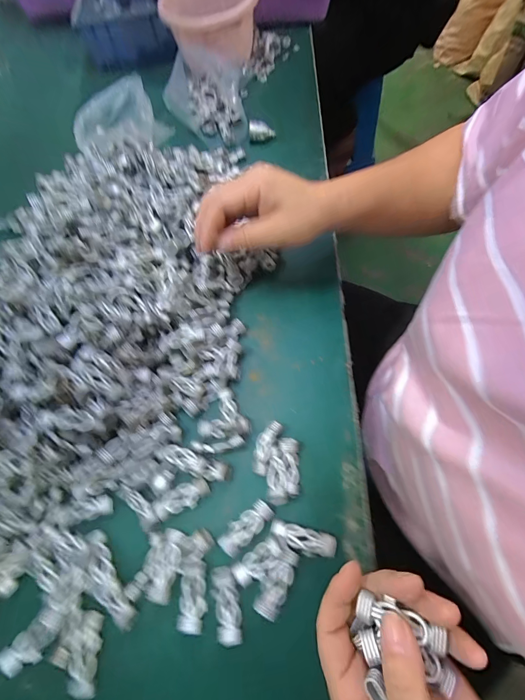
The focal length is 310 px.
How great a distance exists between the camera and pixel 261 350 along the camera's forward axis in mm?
323

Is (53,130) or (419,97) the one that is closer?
(53,130)

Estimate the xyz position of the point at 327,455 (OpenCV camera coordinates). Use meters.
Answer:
(0.057, 0.092, 0.277)

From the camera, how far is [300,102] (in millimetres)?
474

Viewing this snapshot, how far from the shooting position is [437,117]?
1527mm

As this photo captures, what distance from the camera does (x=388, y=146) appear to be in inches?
61.30

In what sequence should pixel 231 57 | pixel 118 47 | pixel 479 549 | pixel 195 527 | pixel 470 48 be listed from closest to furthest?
pixel 479 549, pixel 195 527, pixel 231 57, pixel 118 47, pixel 470 48

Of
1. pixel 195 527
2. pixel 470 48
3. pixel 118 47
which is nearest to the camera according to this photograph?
pixel 195 527

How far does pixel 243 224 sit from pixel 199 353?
125mm

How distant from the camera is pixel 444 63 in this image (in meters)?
1.43

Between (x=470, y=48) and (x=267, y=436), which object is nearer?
(x=267, y=436)

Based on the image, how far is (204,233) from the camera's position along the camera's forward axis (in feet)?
0.91

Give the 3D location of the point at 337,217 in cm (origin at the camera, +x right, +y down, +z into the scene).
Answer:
(6.8, -11.9, 28.4)

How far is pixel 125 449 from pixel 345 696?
0.22 meters

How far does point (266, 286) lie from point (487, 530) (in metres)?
0.28

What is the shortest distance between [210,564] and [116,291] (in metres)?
0.24

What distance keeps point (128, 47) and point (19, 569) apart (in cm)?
76.1

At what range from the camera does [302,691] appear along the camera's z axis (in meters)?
0.21

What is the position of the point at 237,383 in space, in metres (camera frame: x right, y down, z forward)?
(-0.024, 0.033, 0.307)

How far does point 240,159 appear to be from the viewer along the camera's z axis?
0.44 meters

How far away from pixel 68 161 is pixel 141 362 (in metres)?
0.24

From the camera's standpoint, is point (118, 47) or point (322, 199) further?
point (118, 47)

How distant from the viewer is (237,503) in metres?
0.27
